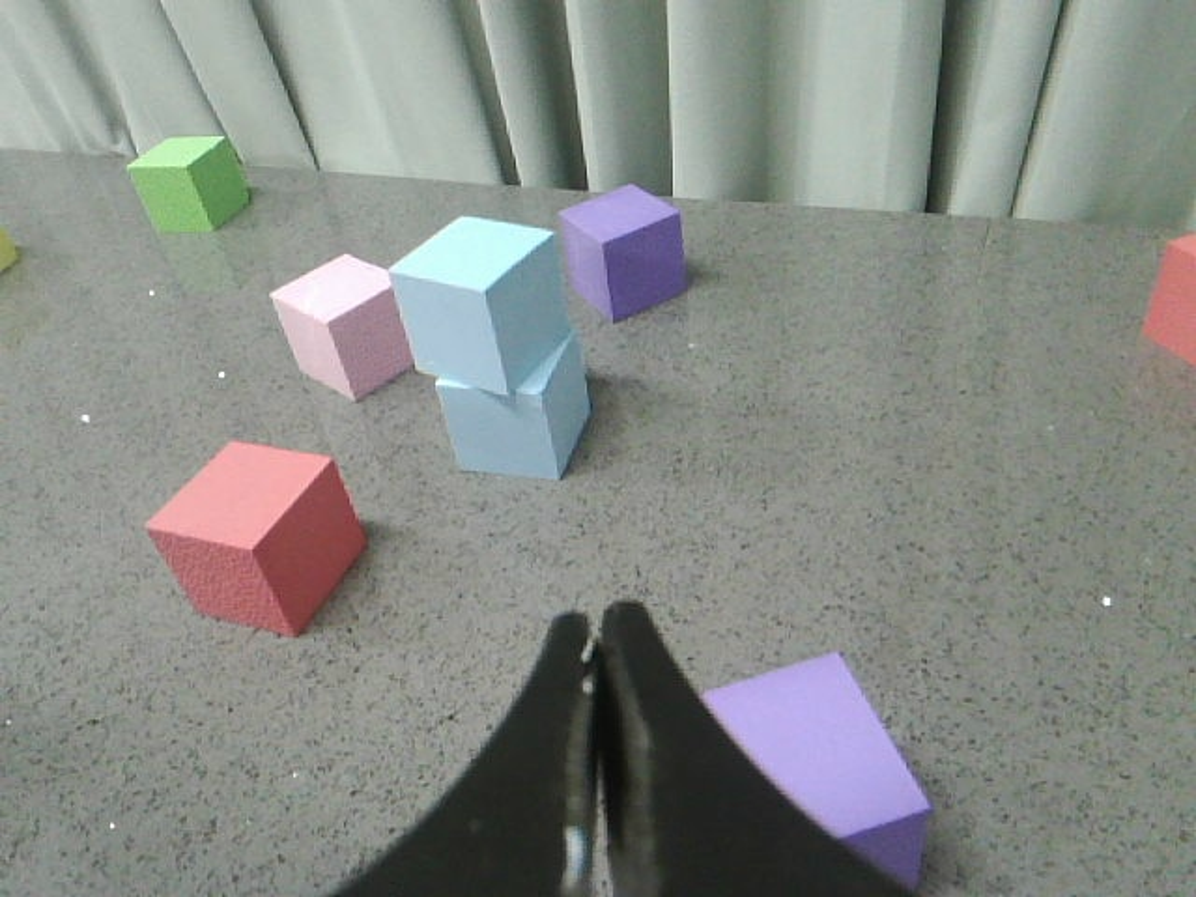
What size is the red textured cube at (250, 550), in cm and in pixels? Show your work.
True span ≈ 9.5 cm
Edge pixels: (195, 606), (335, 466)
Span in pixels = √((335 − 195)² + (606 − 466)²) = 198 px
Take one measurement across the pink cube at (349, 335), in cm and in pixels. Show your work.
True span ≈ 8.6 cm
Edge pixels: (321, 265), (371, 390)
Span in pixels = √((371 − 321)² + (390 − 265)²) = 135 px
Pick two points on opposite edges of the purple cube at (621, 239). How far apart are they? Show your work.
True span ≈ 8.0 cm
Edge pixels: (605, 195), (647, 307)
Span in pixels = √((647 − 605)² + (307 − 195)²) = 120 px
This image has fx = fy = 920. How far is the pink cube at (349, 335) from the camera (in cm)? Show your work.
Distance from the camera = focal length × true span ÷ span in pixels = 920 × 8.6 ÷ 135 = 58.6 cm
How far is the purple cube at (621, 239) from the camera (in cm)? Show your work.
Distance from the camera = focal length × true span ÷ span in pixels = 920 × 8.0 ÷ 120 = 61.3 cm
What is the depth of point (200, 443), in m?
0.561
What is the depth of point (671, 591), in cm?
42.6
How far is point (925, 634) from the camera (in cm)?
39.2
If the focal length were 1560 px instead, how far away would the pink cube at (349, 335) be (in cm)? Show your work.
Distance from the camera = focal length × true span ÷ span in pixels = 1560 × 8.6 ÷ 135 = 99.4 cm
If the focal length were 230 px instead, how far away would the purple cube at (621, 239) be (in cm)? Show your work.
Distance from the camera = focal length × true span ÷ span in pixels = 230 × 8.0 ÷ 120 = 15.3 cm
